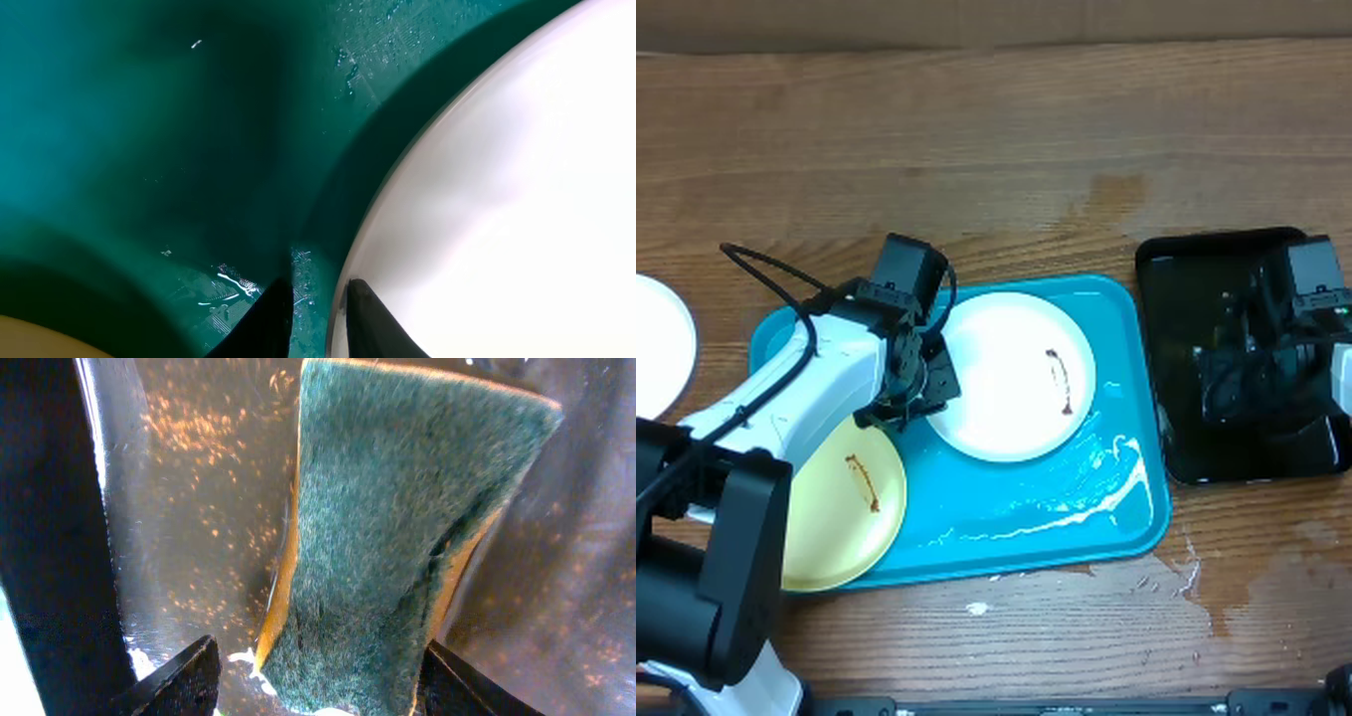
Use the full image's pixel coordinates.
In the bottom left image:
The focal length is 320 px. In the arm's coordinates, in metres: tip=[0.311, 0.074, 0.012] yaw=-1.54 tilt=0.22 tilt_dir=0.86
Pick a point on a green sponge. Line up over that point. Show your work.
Green sponge: pixel (397, 547)
Going straight down, the gripper lands at: (318, 640)
Gap right in the image ≈ 0.022 m
Gap up in the image ≈ 0.031 m
Image right, in the arm's axes = (cos(yaw), sin(yaw)) = (cos(-1.54), sin(-1.54)) = (0.031, -1.000)
Image up, in the arm's axes = (-sin(yaw), cos(yaw)) = (1.000, 0.031)
Move = gap right · image right + gap up · image up = 0.022 · (0.031, -1.000) + 0.031 · (1.000, 0.031) = (0.032, -0.021) m
New position = tip + move = (0.311, 0.074) + (0.032, -0.021) = (0.343, 0.053) m
Distance to move = √(0.032² + (-0.021)²) = 0.038 m
Lined up to begin with (within 0.02 m)? 0.038 ≥ 0.02, so no
